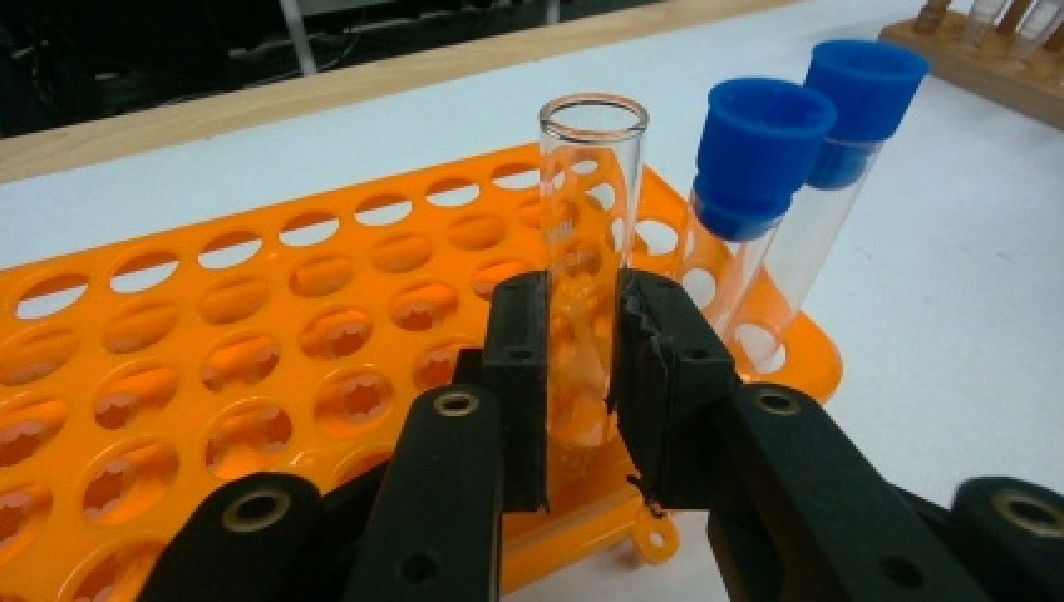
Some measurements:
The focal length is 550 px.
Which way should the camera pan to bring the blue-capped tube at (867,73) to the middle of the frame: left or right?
right
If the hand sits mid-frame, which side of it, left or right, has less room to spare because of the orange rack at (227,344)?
left
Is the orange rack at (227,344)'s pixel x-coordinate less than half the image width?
yes
